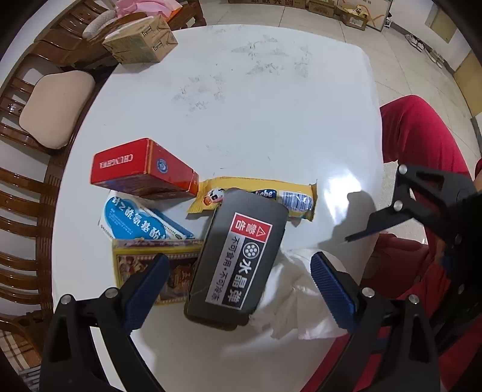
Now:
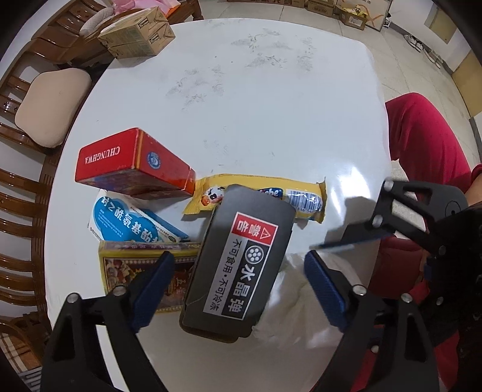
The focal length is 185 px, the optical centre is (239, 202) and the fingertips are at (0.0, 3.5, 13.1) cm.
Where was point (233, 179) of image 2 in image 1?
[232, 181]
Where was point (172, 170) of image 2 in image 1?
[177, 174]
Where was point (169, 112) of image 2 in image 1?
[173, 118]
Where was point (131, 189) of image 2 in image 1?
[140, 191]
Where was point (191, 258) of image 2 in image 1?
[195, 253]
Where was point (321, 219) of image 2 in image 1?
[311, 218]
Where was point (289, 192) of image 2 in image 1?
[282, 193]
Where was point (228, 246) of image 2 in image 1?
[228, 243]
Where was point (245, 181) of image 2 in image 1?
[243, 183]
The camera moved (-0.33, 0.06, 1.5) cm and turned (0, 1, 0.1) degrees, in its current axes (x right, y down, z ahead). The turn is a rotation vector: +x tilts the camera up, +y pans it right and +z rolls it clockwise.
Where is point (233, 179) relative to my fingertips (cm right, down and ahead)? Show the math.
Same point in image 1: (232, 181)
Lens distortion: small
With the camera's turn undone = (232, 181) rotated by (0, -1, -0.1) degrees = (229, 181)
Parallax in x = 229 - 233 = -4 px, too small to triangulate
Depth by eye ~ 13.3 cm
Right of the camera = (x - centre x) * depth / focal length = (233 - 239) * 13.3 / 185 = -0.4 cm
Down from the camera = (y - centre y) * depth / focal length = (179 - 202) * 13.3 / 185 = -1.7 cm
From the fingertips = (right, down, depth) - fingertips = (-0.4, -1.7, 13.3) - (0.0, 3.5, 13.1) = (-0.4, -5.2, 0.2) cm
Is that point where the fingertips would close? no
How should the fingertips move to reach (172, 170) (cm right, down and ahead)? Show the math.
Same point in image 1: (177, 174)
Lens distortion: small
With the camera's turn undone = (177, 174) rotated by (0, -1, -0.1) degrees = (173, 174)
Parallax in y = 174 - 170 = 4 px, too small to triangulate
Depth by eye ~ 11.6 cm
Right of the camera ~ -4.5 cm
Down from the camera ~ -2.1 cm
From the fingertips = (right, down, depth) - fingertips = (-4.5, -2.1, 11.6) - (0.0, 3.5, 13.1) = (-4.5, -5.6, -1.5) cm
Is that point where the fingertips would close? no
